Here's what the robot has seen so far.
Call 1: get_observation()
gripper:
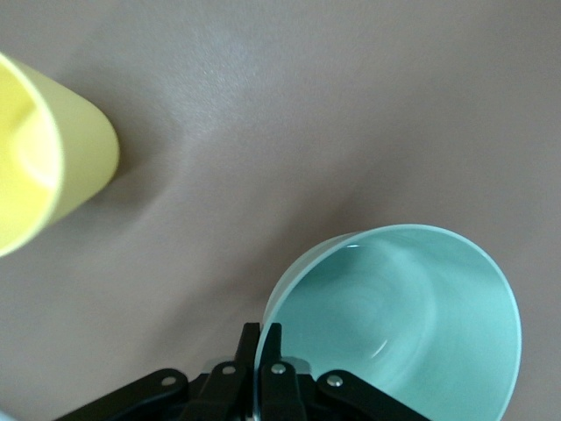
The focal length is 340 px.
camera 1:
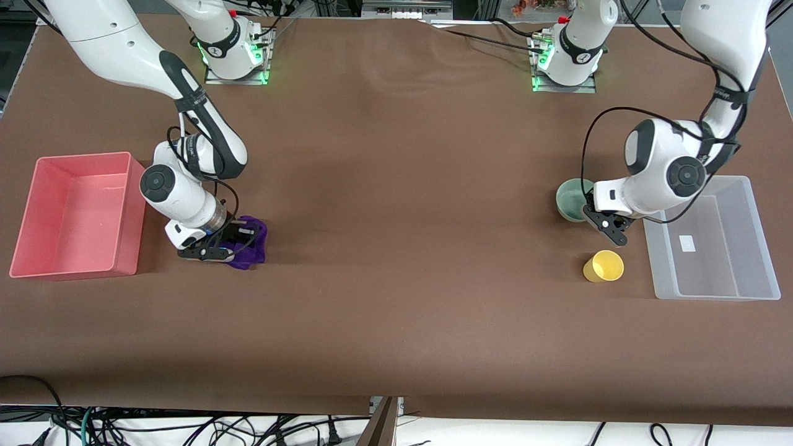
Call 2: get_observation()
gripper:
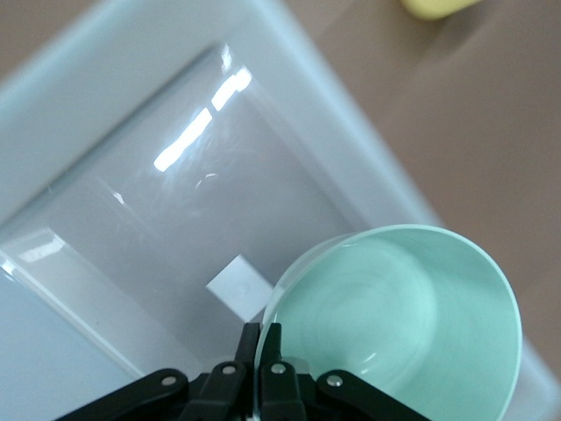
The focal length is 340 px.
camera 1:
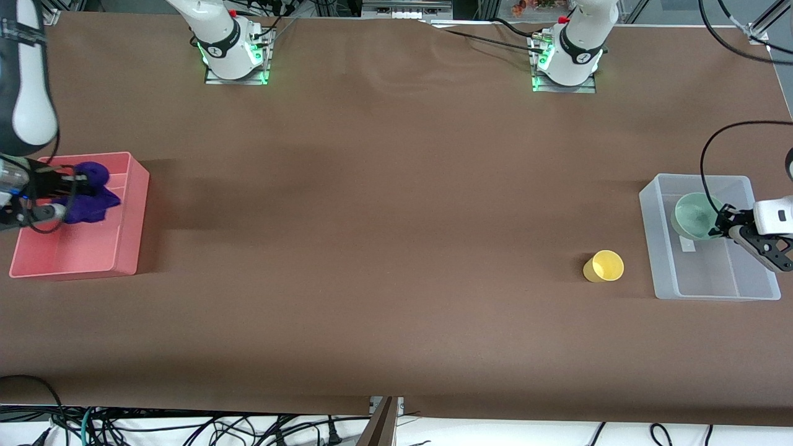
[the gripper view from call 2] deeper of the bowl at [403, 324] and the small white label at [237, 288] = The small white label.
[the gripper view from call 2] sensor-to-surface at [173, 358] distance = 27.4 cm.
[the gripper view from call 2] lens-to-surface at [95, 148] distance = 23.6 cm.
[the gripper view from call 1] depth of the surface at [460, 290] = 17.8 cm.
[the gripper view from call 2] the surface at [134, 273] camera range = 25.8 cm.
